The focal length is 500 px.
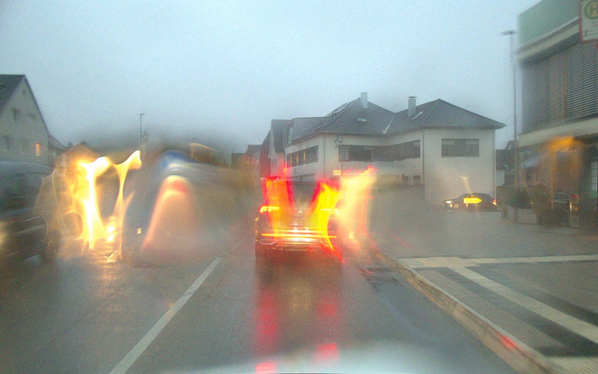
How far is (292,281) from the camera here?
9.46 meters

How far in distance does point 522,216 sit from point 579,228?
383cm

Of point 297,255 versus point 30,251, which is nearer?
point 30,251

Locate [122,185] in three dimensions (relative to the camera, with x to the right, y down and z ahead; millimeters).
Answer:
(-9762, 94, 27075)

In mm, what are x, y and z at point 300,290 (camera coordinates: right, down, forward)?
(-72, 1895, 9371)

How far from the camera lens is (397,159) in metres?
54.6

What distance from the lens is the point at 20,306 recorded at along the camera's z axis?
6.17 m

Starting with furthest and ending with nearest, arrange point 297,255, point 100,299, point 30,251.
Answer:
point 297,255, point 30,251, point 100,299

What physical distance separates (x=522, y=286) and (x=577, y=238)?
7.29 metres

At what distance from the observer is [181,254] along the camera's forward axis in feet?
33.7

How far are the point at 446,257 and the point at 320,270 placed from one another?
8.37ft

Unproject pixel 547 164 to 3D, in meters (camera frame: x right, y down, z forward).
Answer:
(9.37, -0.71, 19.37)

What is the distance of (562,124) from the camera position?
17.2 m

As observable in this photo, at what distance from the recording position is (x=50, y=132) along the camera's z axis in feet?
187

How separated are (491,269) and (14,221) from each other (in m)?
7.92

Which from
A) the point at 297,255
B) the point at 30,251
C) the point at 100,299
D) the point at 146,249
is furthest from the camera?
the point at 146,249

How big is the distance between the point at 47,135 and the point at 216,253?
178ft

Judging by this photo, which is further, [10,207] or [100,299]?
[10,207]

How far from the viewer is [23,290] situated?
23.0 ft

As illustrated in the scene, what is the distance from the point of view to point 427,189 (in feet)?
161

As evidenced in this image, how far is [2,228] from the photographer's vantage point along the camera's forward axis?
7125 mm

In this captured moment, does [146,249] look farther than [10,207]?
Yes

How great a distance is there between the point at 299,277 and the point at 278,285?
5.08 feet
